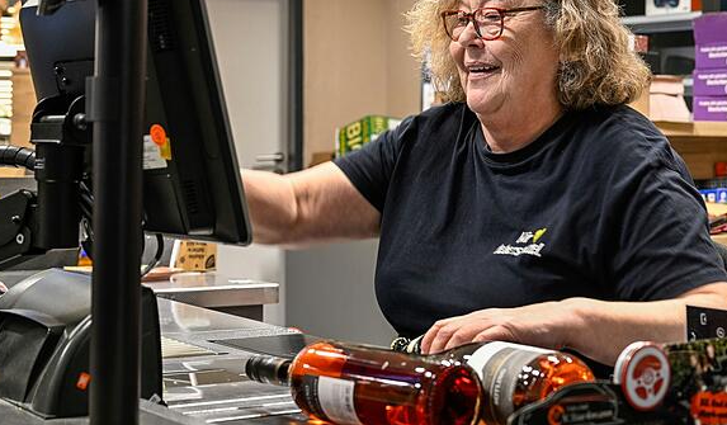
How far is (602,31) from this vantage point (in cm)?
220

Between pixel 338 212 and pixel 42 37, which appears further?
pixel 338 212

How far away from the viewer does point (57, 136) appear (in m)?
1.49

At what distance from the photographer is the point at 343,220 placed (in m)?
2.39

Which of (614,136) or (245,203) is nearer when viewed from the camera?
(245,203)

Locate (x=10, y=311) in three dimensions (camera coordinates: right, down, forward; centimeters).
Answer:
(-44, 12, 161)

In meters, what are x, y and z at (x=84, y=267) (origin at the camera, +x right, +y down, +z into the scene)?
(-0.69, 0.14, 3.19)

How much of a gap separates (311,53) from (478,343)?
21.8ft

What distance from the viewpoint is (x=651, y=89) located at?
4109 mm

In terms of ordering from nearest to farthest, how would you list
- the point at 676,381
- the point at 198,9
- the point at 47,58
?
the point at 676,381, the point at 198,9, the point at 47,58

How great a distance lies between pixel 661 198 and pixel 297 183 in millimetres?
709

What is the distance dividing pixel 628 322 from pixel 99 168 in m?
0.83

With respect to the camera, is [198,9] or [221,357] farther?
[221,357]

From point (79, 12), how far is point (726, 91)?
3.38 metres

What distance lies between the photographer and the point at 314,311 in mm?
4978

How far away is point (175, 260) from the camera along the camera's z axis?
3511 millimetres

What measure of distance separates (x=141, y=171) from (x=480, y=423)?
0.42 m

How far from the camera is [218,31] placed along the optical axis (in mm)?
7726

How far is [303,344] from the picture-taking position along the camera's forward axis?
190cm

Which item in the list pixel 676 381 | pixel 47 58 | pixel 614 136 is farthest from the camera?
pixel 614 136

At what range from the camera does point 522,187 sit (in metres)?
2.10

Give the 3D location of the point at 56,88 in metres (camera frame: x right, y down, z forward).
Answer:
(-0.39, -0.16, 1.61)

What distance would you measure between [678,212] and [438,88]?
2.25 feet
